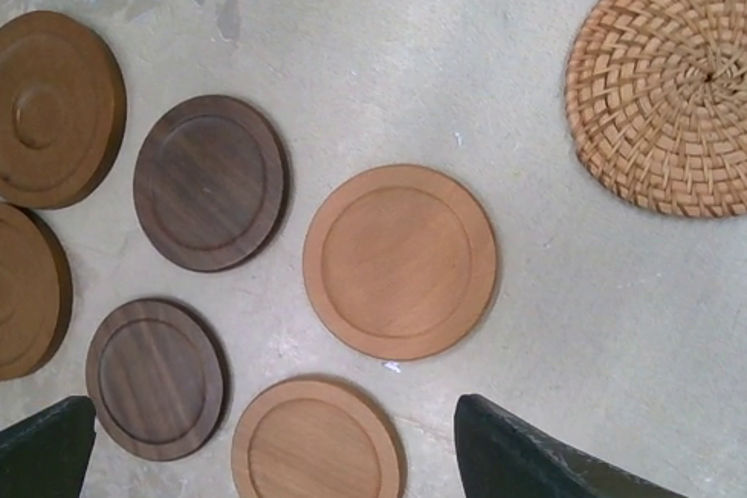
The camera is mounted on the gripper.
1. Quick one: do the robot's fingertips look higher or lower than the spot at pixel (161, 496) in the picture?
higher
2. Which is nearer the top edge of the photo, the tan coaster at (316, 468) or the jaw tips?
the jaw tips
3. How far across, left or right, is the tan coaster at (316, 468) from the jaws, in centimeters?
right 1.4 cm
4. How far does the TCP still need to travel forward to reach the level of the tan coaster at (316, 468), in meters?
approx. 0.058 m
